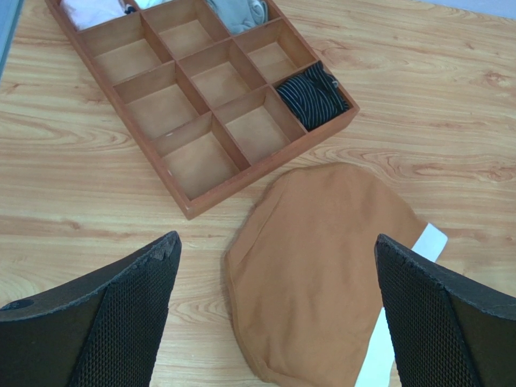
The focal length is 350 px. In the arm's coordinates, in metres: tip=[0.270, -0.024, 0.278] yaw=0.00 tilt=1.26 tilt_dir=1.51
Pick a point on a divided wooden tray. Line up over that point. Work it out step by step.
Divided wooden tray: pixel (188, 78)
Spot straight below the gripper: (230, 298)
Offset right in the picture ≈ -0.070 m
Offset up in the picture ≈ 0.253 m
Picture right, in the arm's axes = (cos(yaw), sin(yaw)) = (cos(0.00), sin(0.00)) = (1.000, 0.000)
Picture up, in the arm's axes = (-sin(yaw), cos(yaw)) = (0.000, 1.000)
Move = offset right * picture right + offset up * picture up = -0.070 * (1.000, 0.000) + 0.253 * (0.000, 1.000) = (-0.070, 0.253) m
Target = tip + move = (0.270, -0.024) + (-0.070, 0.253) = (0.200, 0.229) m
Distance to move = sqrt((-0.070)^2 + 0.253^2) = 0.263 m
Lined up to begin with (within 0.02 m)? 0.263 >= 0.02, so no
